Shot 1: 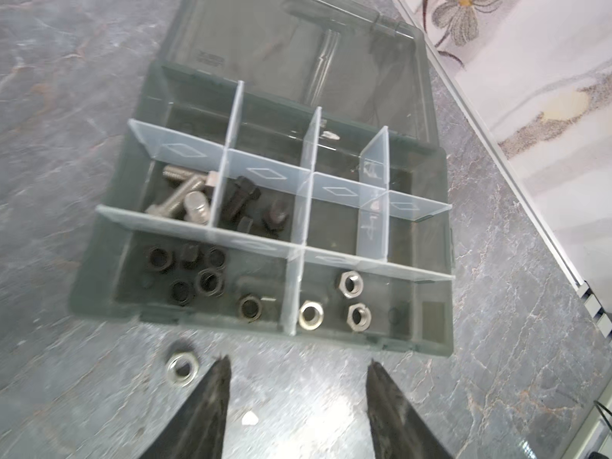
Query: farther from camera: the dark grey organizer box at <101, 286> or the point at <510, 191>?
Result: the point at <510, 191>
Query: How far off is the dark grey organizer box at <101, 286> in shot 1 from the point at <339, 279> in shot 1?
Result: around 198 millimeters
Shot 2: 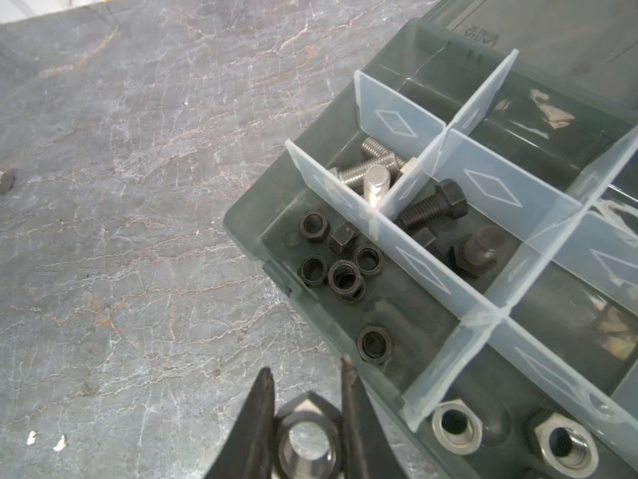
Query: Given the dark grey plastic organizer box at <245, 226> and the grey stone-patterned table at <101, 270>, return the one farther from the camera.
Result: the grey stone-patterned table
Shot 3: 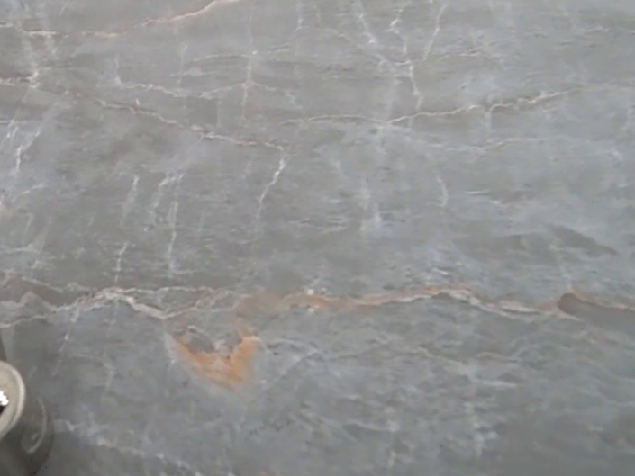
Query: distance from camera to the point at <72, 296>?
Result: around 140 millimeters
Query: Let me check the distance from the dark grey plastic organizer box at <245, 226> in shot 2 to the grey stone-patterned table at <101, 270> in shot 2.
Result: around 160 millimeters
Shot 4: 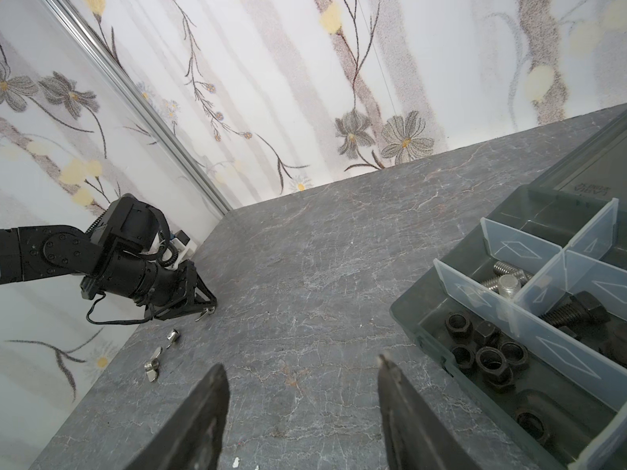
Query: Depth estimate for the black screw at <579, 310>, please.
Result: around 224 millimeters
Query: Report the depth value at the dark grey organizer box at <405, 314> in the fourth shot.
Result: around 284 millimeters
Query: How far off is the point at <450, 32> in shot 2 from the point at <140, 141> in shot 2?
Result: around 300 millimeters
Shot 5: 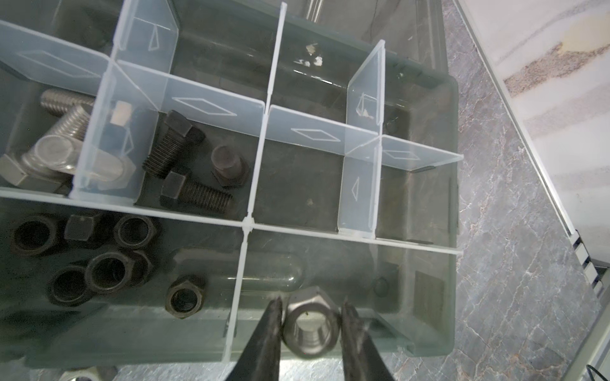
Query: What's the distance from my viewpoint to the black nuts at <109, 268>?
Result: around 120 millimeters
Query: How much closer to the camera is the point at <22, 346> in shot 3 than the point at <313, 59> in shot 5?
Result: 41 millimeters
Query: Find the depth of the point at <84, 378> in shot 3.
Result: around 126 millimeters
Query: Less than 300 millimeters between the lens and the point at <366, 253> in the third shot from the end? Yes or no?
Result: yes
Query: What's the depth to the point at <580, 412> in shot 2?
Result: around 140 millimeters
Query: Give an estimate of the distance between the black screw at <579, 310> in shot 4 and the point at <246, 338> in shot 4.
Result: around 382 millimeters
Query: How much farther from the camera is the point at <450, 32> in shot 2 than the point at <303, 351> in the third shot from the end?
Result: 55 millimeters
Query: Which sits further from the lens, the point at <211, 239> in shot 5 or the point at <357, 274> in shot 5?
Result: the point at <357, 274> in shot 5
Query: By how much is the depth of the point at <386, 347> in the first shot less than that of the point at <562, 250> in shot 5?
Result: 51 millimeters
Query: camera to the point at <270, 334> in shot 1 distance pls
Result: around 202 millimeters
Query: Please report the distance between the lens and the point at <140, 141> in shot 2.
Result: around 279 millimeters
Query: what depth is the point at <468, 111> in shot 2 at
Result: around 160 millimeters
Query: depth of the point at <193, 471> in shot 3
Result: around 115 millimeters
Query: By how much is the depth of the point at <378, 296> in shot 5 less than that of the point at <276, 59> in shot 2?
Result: 92 millimeters
